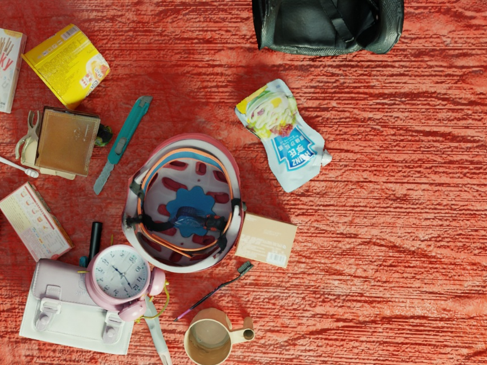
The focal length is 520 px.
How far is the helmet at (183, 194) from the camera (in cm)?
93.1
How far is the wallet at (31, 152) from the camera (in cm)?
101.3
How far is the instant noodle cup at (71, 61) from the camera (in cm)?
95.4
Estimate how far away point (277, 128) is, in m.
0.940
